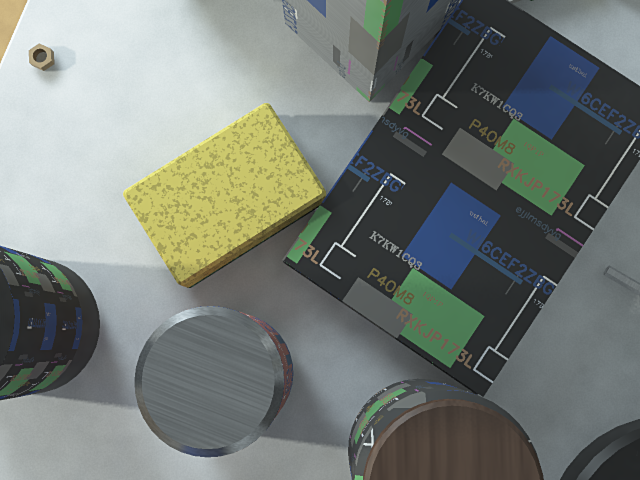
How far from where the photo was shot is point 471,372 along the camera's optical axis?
52.0 cm

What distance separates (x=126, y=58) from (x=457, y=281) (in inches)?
9.05

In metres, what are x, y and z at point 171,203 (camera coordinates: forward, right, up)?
(0.522, -0.080, 0.020)

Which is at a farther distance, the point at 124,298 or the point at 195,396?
the point at 124,298

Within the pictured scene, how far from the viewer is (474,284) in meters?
0.52

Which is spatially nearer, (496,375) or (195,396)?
(195,396)

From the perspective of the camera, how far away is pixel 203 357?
423mm

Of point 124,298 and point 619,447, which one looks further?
point 124,298

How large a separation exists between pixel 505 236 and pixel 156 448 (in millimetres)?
226

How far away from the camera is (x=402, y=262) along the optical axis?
526mm

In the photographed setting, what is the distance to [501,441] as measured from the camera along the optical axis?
0.39 metres

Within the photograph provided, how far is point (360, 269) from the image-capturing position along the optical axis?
526mm

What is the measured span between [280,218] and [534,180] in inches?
5.54

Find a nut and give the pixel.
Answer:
(38,50)

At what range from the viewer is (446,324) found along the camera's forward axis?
0.52m

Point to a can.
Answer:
[212,380]

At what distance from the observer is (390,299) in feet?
1.72

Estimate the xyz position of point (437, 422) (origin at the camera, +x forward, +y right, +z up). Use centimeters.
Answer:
(38.8, 4.7, -7.3)

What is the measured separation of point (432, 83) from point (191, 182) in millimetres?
144
